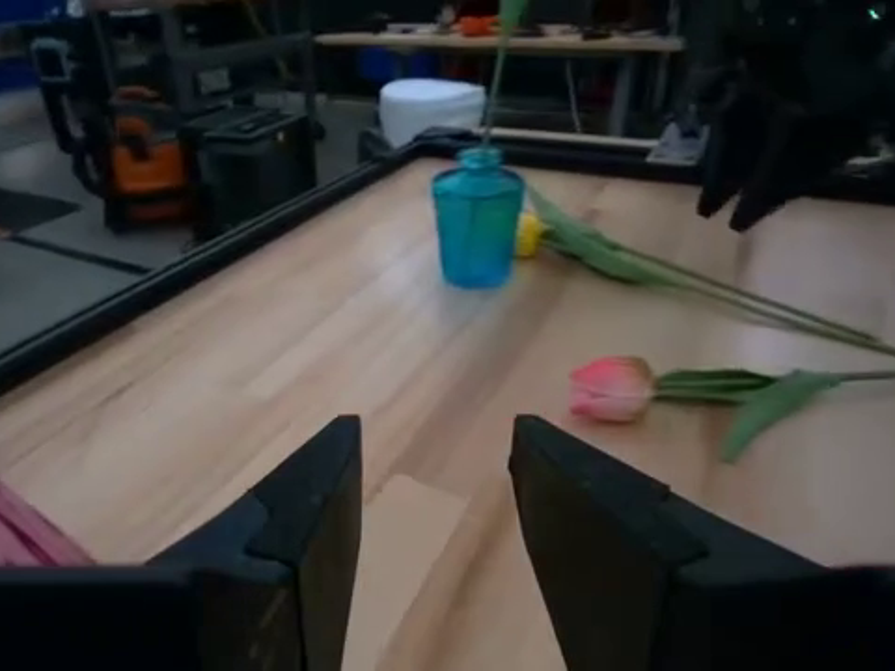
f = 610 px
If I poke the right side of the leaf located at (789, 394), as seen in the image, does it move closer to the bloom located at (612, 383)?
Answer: yes
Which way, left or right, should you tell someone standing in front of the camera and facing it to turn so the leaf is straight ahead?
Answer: left
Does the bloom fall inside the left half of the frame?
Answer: no
